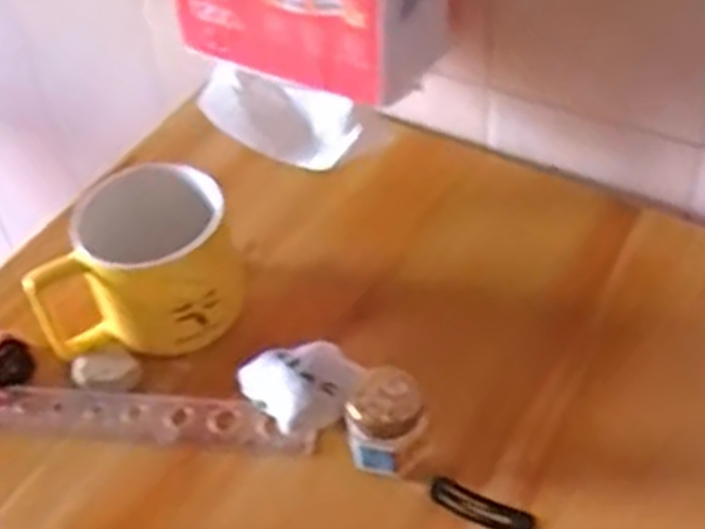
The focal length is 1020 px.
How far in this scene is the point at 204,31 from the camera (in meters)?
0.657

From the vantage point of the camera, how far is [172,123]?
75.6 centimetres

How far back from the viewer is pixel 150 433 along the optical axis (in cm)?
59.1

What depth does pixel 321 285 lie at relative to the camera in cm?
65.9

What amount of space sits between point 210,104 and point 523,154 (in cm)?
22.3

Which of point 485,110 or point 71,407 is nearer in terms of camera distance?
point 71,407

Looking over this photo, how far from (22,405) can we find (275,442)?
157 mm

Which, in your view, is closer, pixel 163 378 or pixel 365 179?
pixel 163 378

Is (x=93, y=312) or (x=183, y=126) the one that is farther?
(x=183, y=126)

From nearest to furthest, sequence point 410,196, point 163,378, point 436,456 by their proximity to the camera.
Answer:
1. point 436,456
2. point 163,378
3. point 410,196

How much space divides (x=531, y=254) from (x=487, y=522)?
0.199 m

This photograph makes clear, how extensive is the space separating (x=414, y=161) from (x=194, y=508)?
11.60 inches

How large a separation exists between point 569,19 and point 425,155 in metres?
0.144

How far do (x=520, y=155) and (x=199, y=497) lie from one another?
0.333 metres

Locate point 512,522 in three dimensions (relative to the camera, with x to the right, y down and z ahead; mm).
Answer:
(84, 135, 532)

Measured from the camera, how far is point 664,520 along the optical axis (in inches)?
20.91

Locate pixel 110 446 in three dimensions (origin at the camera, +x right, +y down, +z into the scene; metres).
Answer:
(-0.138, 0.103, 0.591)

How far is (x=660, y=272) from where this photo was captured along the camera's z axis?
2.074 feet

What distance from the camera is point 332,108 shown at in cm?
67.6

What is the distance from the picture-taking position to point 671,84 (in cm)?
63.0

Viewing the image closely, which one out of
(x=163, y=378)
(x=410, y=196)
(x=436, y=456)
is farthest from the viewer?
(x=410, y=196)

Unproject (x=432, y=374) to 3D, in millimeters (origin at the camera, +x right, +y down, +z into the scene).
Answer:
(48, 65, 603)

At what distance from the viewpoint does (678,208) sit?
2.239 ft
